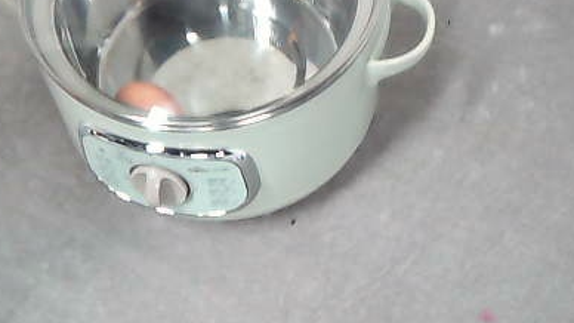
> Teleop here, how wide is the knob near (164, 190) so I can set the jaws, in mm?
38 mm
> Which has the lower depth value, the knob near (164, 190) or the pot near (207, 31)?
the knob
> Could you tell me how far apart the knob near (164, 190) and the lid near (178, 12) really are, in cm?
18.1 cm
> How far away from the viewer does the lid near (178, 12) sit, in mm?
535 mm
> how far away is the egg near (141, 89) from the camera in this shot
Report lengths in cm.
47.6 cm
